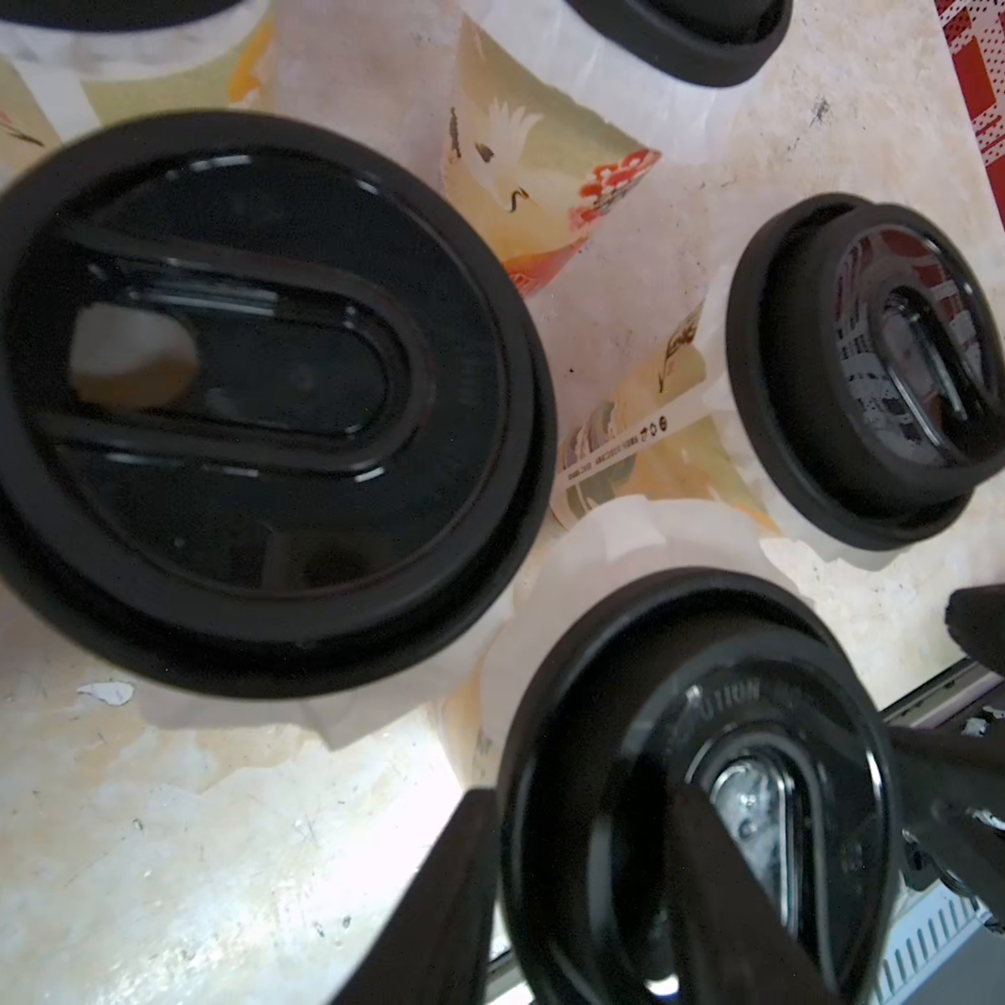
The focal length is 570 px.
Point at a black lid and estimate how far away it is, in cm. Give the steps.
Position in the image: (270, 528)
Endpoints: (214, 692), (270, 117)
Size in the image = √((270 − 214)² + (692 − 117)²) = 578 px
True size ≈ 7.8 cm
Distance = focal length × true size ÷ size in the image = 570 × 7.8 ÷ 578 = 7.7 cm
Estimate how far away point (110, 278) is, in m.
0.073
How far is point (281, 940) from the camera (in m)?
0.221
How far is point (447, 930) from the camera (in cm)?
6.8
